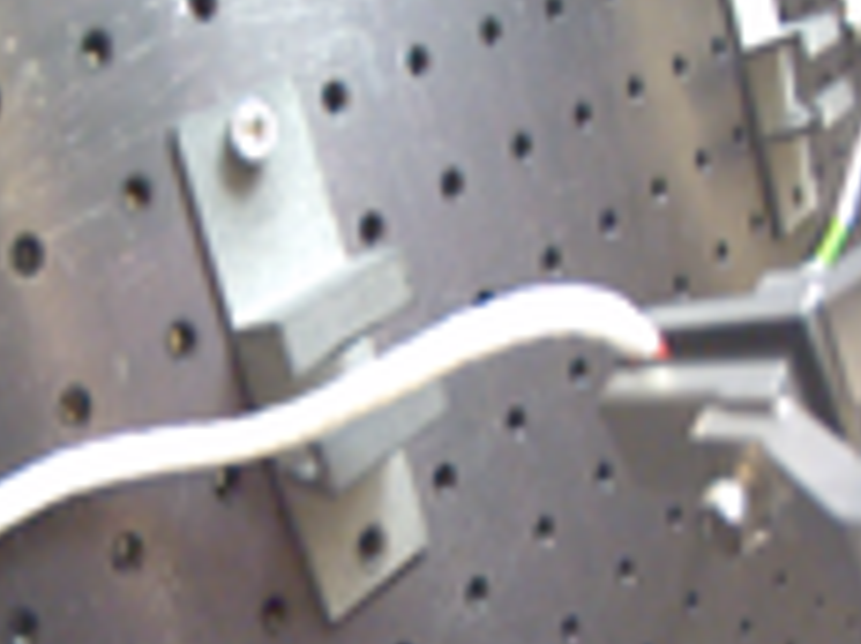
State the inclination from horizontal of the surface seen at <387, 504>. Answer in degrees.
1
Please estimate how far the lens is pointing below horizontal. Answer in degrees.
57
